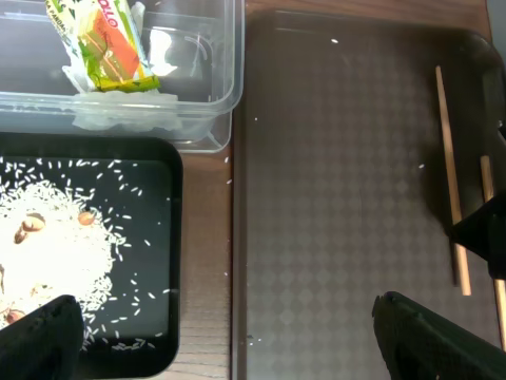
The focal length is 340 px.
The gap between the jaw tips and the black tray at [150, 164] is about 24.2 cm.
The gap between the jaw tips and the snack wrapper at [93, 22] is about 24.2 cm.
The gap between the jaw tips and the chopstick at [461, 253] is about 34.4 cm.
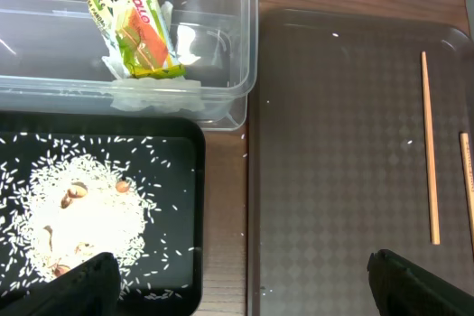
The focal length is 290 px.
The gap between the jaw tips and the black tray at [177, 140] is about 24.2 cm.
The gap between the jaw tips and the snack wrapper at [128, 19] is about 24.2 cm.
The gap between the jaw tips and the chopstick at [430, 147] is about 34.7 cm.
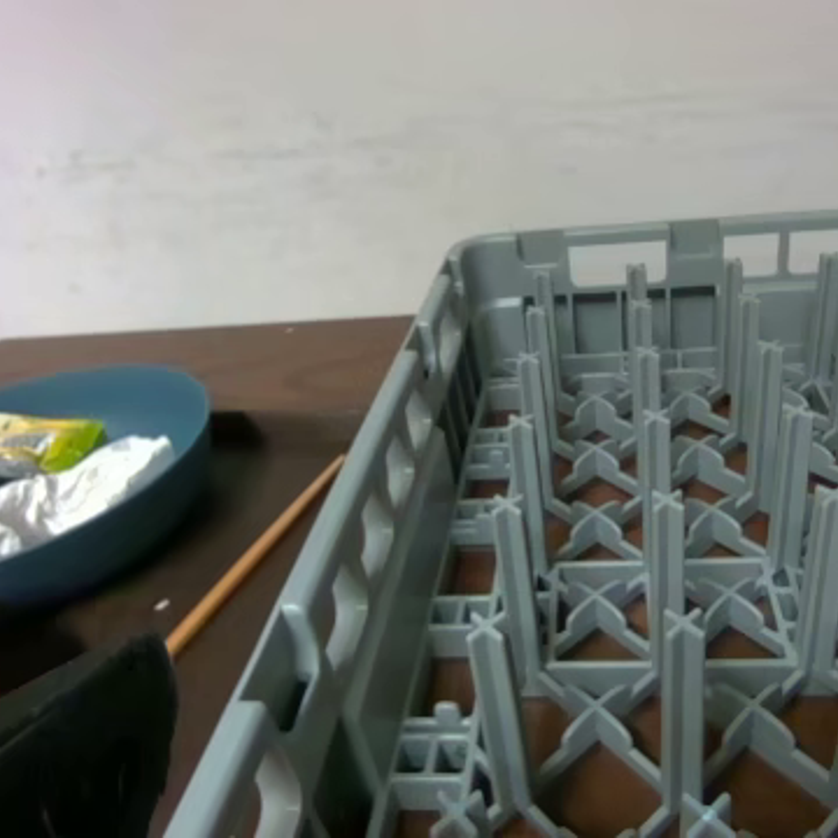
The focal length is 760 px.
The gap between the jaw tips and the chopstick at [222, 592] is about 29.9 cm.
The gap between the jaw tips and the dark blue plate at [150, 403] is about 43.9 cm.
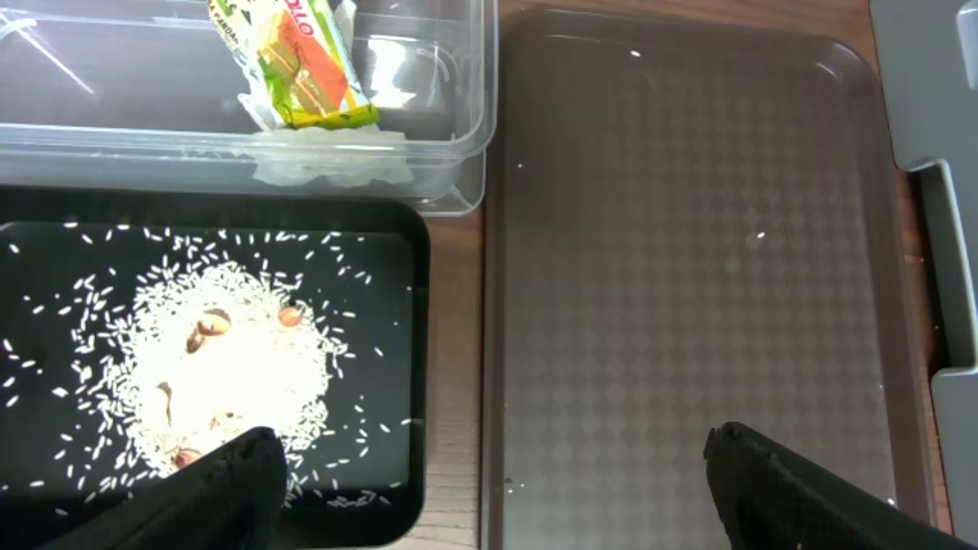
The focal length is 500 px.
The gap between the jaw tips and the black tray at [55, 258] is about 33.0 cm.
The gap between the jaw tips and the snack wrapper at [280, 32] is about 24.6 cm.
